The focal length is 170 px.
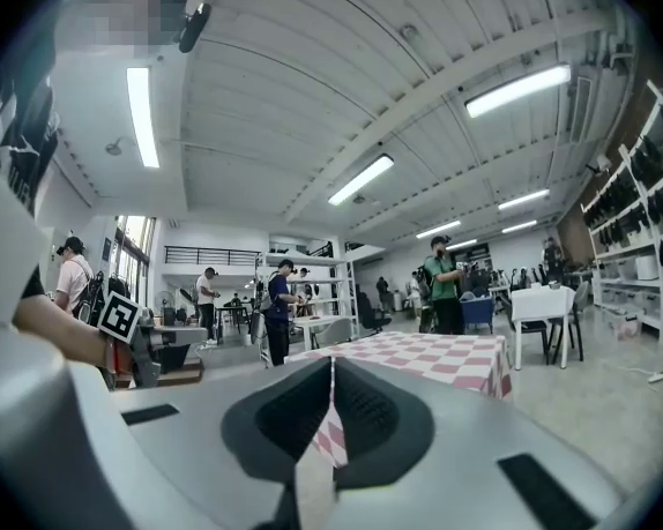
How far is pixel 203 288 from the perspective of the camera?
3.184m

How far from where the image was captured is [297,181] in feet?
8.904

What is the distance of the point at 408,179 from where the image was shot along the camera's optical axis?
2.796m

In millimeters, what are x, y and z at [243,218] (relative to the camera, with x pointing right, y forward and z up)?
(-1830, 3349, 966)

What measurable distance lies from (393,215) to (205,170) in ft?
12.252

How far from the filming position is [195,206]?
2.761 m

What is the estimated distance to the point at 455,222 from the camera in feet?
12.274

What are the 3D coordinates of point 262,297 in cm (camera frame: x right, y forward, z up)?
(-87.6, 210.9, -40.7)

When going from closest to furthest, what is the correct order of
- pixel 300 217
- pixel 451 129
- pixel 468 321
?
1. pixel 451 129
2. pixel 468 321
3. pixel 300 217

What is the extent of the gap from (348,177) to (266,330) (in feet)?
8.620

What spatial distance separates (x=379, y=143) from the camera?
2.031 meters

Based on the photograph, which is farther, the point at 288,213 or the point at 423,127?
the point at 288,213

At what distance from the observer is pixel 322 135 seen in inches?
73.84

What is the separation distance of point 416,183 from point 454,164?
758 millimetres

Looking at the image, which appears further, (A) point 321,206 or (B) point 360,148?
(A) point 321,206

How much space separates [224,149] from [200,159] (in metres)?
0.420

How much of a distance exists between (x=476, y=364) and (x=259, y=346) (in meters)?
3.296

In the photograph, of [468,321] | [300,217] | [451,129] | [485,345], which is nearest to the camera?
[485,345]

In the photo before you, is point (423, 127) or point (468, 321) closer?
point (423, 127)

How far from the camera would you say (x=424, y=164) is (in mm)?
2387

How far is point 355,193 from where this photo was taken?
319.6 centimetres

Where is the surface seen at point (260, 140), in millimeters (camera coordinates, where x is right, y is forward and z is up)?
(-880, 1819, 1543)

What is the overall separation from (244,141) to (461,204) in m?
4.671
